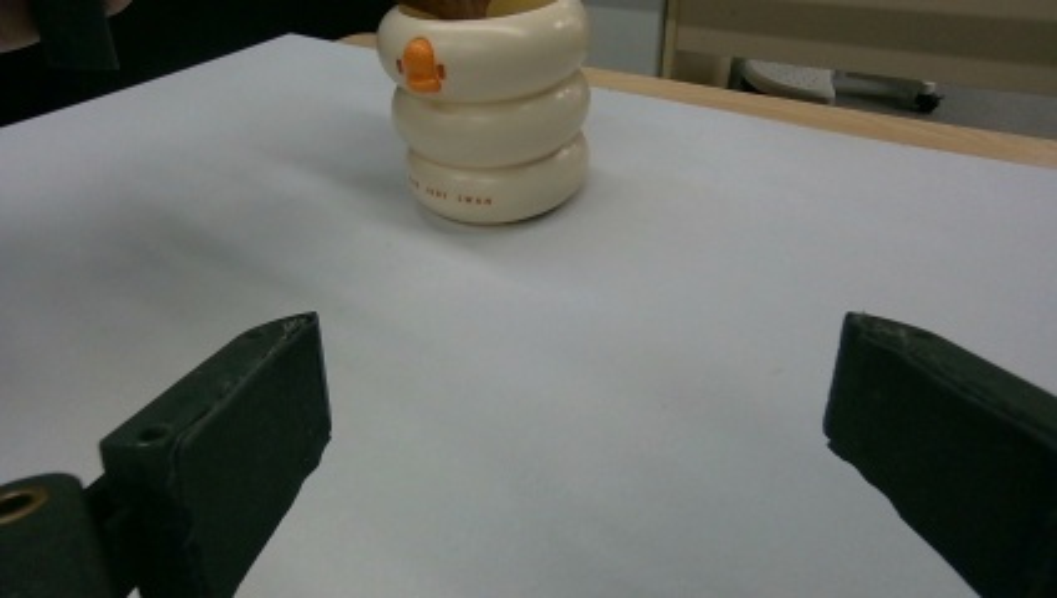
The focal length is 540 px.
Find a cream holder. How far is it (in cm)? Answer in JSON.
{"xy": [494, 93], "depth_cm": 23.7}
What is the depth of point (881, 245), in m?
0.256
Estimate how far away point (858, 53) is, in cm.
118.7
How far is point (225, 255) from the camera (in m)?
0.280
